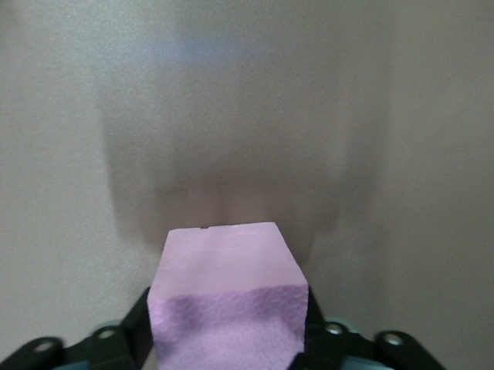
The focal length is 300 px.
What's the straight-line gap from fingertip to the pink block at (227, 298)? 6.2 cm
